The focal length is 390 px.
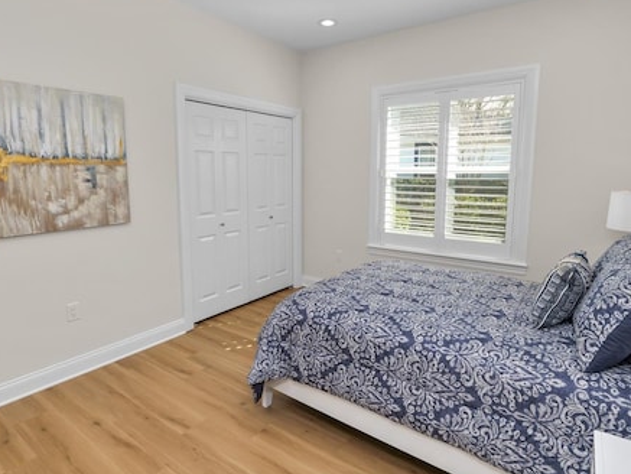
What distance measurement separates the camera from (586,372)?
4.88ft

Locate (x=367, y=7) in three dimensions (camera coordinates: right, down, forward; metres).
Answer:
(0.41, -1.84, 3.01)

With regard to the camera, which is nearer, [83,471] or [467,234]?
[83,471]

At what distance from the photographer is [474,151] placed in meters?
3.33

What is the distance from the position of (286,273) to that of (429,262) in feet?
5.29

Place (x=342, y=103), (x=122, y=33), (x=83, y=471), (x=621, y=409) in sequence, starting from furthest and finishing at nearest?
(x=342, y=103)
(x=122, y=33)
(x=83, y=471)
(x=621, y=409)

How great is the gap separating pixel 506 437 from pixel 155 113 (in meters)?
2.90

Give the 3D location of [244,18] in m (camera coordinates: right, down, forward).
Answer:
(-0.61, -1.89, 3.22)

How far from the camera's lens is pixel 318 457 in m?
1.94

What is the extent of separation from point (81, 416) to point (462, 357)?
207 cm

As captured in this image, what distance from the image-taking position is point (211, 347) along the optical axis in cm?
306

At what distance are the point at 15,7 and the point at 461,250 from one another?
364 centimetres

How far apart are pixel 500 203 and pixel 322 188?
1.78 meters

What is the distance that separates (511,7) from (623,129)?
1.24 meters

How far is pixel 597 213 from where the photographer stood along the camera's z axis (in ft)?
9.58

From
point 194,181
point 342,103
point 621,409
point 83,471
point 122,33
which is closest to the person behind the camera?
point 621,409

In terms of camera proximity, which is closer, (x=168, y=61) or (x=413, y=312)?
(x=413, y=312)

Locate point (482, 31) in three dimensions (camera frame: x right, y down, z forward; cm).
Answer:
(137, -170, 312)

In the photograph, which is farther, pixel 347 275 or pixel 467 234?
pixel 467 234

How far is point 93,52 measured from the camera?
2.47 m

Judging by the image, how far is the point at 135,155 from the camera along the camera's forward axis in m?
2.77

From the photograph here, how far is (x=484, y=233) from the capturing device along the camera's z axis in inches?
134

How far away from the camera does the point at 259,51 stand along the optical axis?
3.65m
